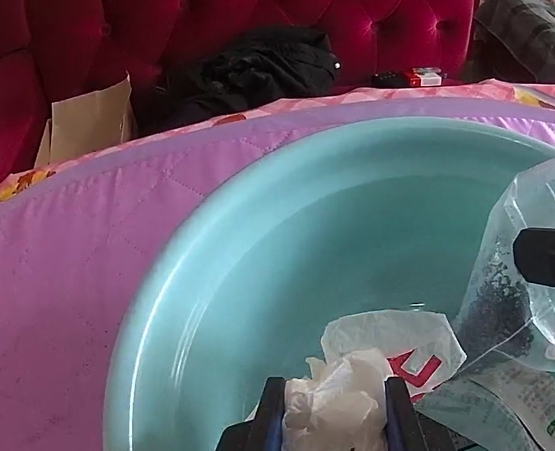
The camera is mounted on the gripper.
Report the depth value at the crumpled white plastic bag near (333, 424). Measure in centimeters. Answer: 10.0 centimeters.
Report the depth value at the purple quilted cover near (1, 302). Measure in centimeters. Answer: 26.2 centimeters.
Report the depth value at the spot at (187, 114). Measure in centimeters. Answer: 76.9 centimeters.
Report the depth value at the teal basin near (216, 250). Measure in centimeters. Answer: 17.5 centimeters.
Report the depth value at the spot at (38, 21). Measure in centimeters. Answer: 77.9 centimeters.
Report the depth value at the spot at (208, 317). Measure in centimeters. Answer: 17.3 centimeters.
